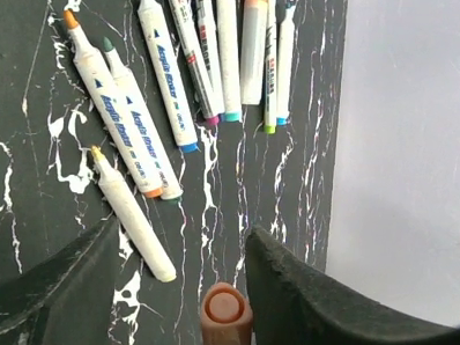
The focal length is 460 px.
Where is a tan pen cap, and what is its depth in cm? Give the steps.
Pixel: (224, 309)
Endpoints: (201, 330), (251, 330)
Size in pixels = 251 - 201 = 50 px
Real size ≈ 1.2 cm
Depth = focal length × real size / size in pixels = 460 × 1.2 / 50 = 11.0 cm
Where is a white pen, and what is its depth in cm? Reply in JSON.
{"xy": [112, 184], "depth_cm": 22.7}
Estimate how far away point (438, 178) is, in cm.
64.5
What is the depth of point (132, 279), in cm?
26.6
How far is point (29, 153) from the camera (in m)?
0.191
